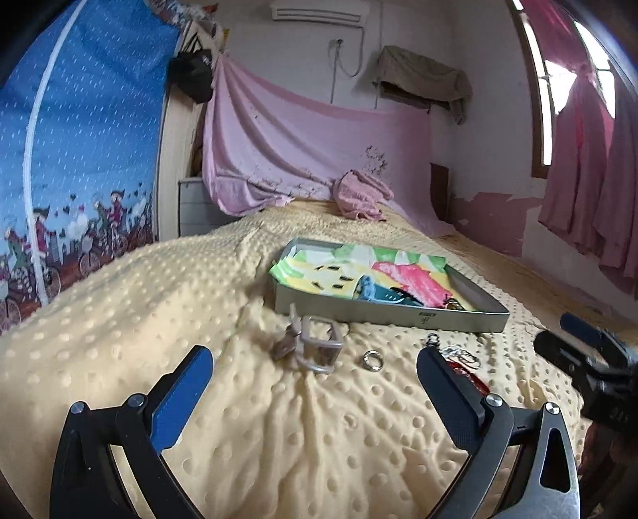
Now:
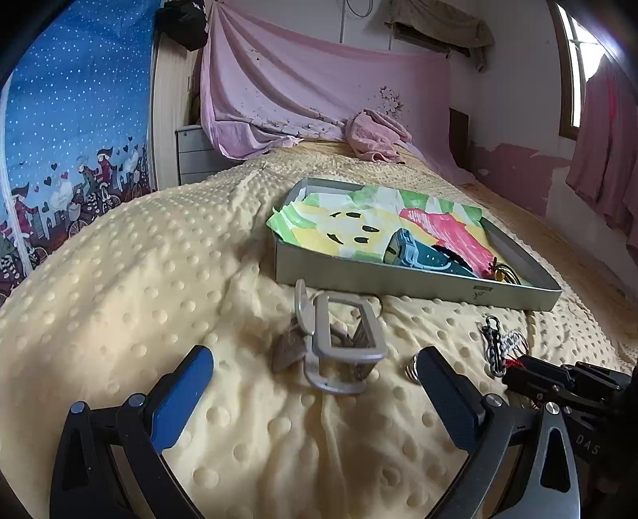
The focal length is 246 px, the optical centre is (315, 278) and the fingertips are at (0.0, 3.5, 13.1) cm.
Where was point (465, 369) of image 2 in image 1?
[405, 363]
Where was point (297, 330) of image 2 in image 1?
[290, 333]
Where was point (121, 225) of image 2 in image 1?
[154, 263]
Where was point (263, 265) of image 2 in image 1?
[266, 300]
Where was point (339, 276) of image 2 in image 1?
[319, 308]
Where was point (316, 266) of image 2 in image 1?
[303, 301]
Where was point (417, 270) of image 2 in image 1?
[373, 302]
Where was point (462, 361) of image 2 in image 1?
[404, 359]
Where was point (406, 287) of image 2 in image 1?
[366, 315]
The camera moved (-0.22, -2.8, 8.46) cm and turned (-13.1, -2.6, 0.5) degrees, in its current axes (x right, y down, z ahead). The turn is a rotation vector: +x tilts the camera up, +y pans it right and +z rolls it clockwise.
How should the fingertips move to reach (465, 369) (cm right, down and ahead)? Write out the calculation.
Match in image 1: (405, 363)
Lens distortion: too large to triangulate
Estimated depth: about 12.5 cm
Right of the camera: about 9.4 cm
Down from the camera: about 5.7 cm
From the fingertips = (right, down, depth) - fingertips = (9.4, 5.7, 12.5) - (0.0, 3.5, 13.1) = (9.4, 2.2, -0.6) cm
Between the fingers? no
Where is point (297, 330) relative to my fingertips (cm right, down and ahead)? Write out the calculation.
Match in image 1: (290, 333)
Lens distortion: small
With the camera's turn undone = (290, 333) rotated by (13.1, 2.6, -0.5) degrees = (302, 276)
Parallax in y = 276 - 330 = -54 px
Pixels from centre = 276 - 278 = -2 px
Depth = (focal length * move down - pixels from centre * move ahead) / parallax = (246 * (-2.8) - (-2) * 8.46) / (-54) = (-688.8 - (-16.92)) / (-54) = -671.88 / (-54) = 12.4 cm
Right of the camera = (x - centre x) * depth / focal length = (297 - 315) * 12.4 / 246 = -0.9 cm
Down from the camera = (y - centre y) * depth / focal length = (330 - 278) * 12.4 / 246 = 2.6 cm
From the fingertips = (right, down, depth) - fingertips = (-0.9, 2.6, 12.4) - (0.0, 3.5, 13.1) = (-0.9, -0.9, -0.7) cm
Between the fingers? yes
